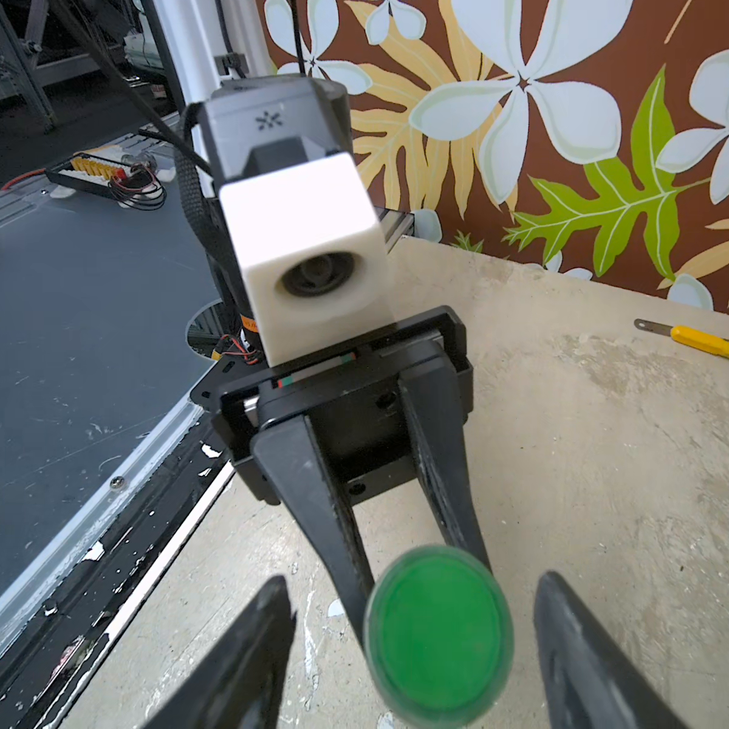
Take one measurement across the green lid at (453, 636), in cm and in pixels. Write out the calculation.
Physical size: about 3.3 cm
Edges: (365, 636), (513, 636)
Apparent size = 513 - 365 = 148 px
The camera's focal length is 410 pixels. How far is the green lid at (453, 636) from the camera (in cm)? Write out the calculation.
Distance from the camera = focal length * physical size / apparent size = 410 * 3.3 / 148 = 9.1 cm
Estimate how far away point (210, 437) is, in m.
0.371
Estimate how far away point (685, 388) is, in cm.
43.3
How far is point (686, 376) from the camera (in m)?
0.445
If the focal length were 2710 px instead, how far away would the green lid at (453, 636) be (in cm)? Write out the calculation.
Distance from the camera = focal length * physical size / apparent size = 2710 * 3.3 / 148 = 60.4 cm
